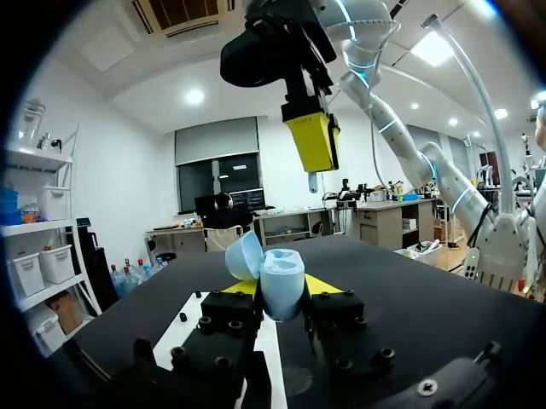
Question: The case @ (279,285) — depth, in feet? Number only.
Answer: 0.3

Question: The case @ (279,285) is how far from point (346,263), in feet? Number only.
Answer: 1.2

Question: What distance separates point (292,173) from the camera, in feet? Number only.
Answer: 9.0

